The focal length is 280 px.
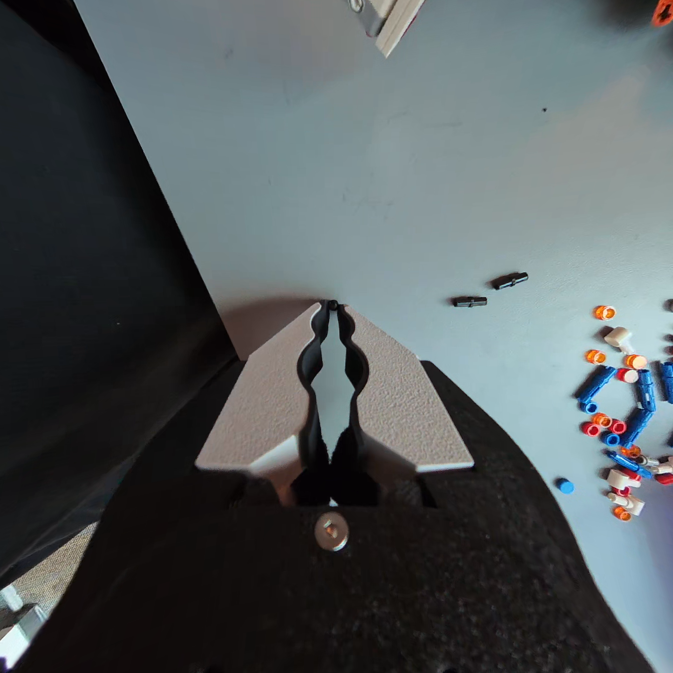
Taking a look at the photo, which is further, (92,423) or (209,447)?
(92,423)

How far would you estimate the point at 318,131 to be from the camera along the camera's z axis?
0.471ft

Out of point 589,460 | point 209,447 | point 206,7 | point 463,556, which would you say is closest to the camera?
point 463,556

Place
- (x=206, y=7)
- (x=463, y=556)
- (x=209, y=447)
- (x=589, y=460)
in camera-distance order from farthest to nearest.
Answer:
1. (x=589, y=460)
2. (x=206, y=7)
3. (x=209, y=447)
4. (x=463, y=556)

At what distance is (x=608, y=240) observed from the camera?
0.486ft

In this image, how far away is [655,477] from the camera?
16.5cm

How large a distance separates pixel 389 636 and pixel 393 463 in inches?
1.18

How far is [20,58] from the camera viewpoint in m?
0.128

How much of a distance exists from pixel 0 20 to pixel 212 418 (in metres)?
0.206

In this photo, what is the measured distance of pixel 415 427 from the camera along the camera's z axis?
2.87 inches

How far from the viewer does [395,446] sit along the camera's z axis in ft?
0.223

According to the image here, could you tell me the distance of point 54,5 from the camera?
14.1 cm

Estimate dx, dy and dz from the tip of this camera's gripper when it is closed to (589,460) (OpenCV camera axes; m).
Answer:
(0.149, 0.088, 0.013)

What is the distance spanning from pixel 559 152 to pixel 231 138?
6.57 inches

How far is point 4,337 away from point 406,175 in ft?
0.651

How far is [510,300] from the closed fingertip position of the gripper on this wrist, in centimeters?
9.6

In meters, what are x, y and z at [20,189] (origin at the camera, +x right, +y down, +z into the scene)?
(-0.137, -0.064, 0.123)

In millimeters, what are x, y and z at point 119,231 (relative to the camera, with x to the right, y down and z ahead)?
(-112, -54, 145)

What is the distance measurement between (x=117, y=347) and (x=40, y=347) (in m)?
0.028

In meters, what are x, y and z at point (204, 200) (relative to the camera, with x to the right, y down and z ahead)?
(-0.070, -0.072, 0.149)

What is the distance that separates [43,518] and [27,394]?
64 millimetres

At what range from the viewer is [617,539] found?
17.1 cm

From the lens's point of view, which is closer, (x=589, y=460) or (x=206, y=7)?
(x=206, y=7)

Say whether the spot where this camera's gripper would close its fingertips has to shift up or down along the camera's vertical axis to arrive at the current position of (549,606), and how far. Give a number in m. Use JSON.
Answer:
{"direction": "down", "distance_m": 0.055}

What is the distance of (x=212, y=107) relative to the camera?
0.469 ft

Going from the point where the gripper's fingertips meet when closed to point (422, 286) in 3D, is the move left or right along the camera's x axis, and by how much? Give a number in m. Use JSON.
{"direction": "right", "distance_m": 0.047}
